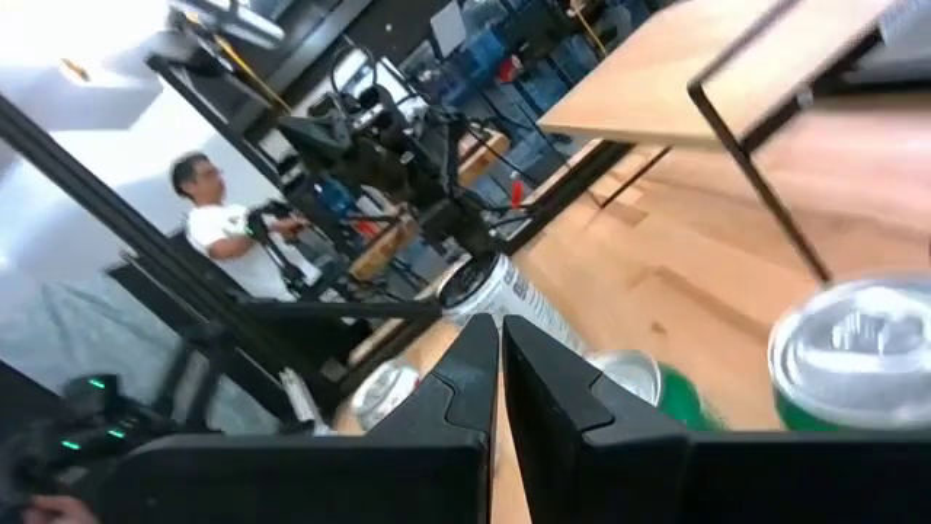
For a straight-on approach to the can at (870, 398), shift the end effector 10.6 cm right and 2.9 cm down.
Projected onto the approach axis, the distance from the fingertips to the can at (870, 398) comes to 1.5 cm.
